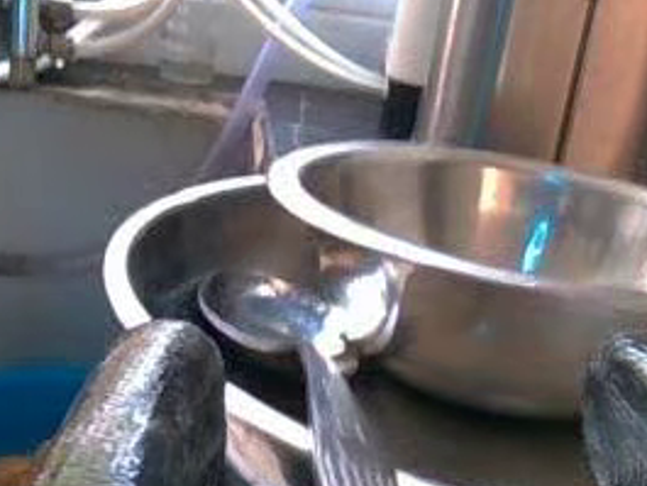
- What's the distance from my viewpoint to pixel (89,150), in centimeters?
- 54.6 cm
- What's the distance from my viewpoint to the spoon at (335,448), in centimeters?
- 14.4 cm
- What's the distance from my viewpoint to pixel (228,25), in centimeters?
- 55.8 cm
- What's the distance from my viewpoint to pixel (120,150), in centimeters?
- 54.7 cm
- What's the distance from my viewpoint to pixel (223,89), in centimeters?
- 56.4 cm
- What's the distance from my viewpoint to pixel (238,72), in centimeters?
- 57.5 cm
